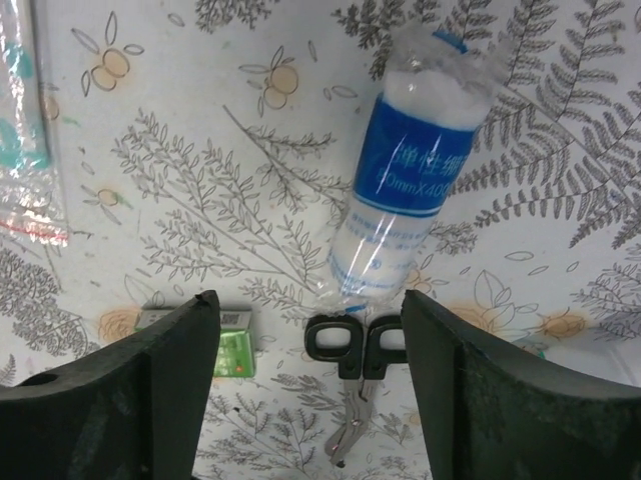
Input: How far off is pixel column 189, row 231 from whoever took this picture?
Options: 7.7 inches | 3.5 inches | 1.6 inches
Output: 7.7 inches
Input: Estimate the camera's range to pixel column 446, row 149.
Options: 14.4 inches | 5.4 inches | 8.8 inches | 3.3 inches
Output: 5.4 inches
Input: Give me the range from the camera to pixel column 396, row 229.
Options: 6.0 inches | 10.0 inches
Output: 6.0 inches
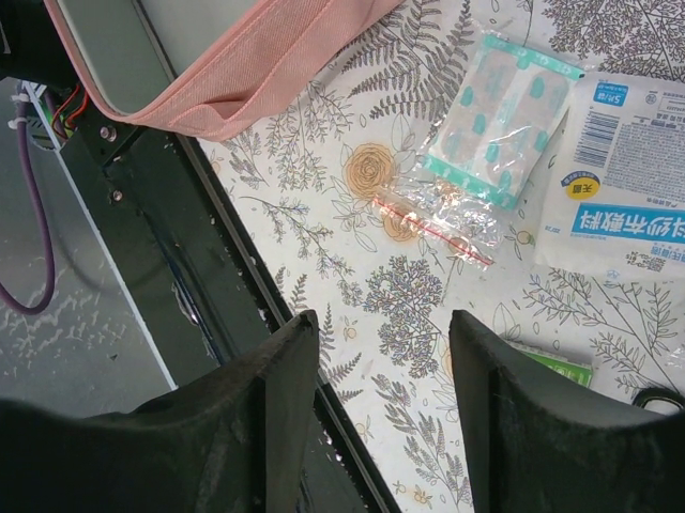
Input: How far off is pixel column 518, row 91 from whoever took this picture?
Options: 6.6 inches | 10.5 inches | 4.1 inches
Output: 10.5 inches
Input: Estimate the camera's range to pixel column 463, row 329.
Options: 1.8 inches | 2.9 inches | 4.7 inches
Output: 4.7 inches
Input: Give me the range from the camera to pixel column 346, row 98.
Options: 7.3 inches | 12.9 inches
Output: 12.9 inches
